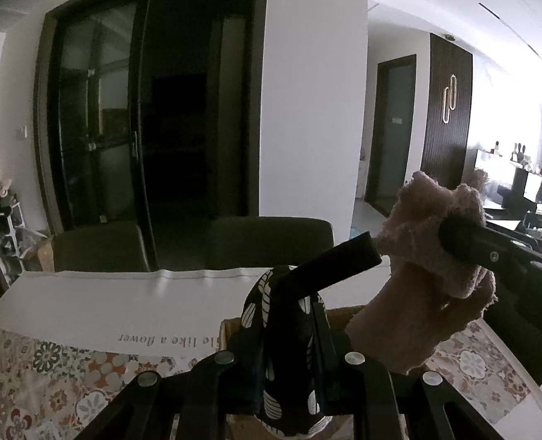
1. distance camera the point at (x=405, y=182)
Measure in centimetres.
about 270.7 centimetres
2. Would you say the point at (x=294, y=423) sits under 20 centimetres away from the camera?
yes
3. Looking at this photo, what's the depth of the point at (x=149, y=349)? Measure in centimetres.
about 41.7 centimetres
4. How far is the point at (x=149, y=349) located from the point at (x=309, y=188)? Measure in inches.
about 49.6 inches
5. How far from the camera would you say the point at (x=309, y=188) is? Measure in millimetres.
about 1500 millimetres
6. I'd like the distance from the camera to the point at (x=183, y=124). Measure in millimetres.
about 1426 millimetres
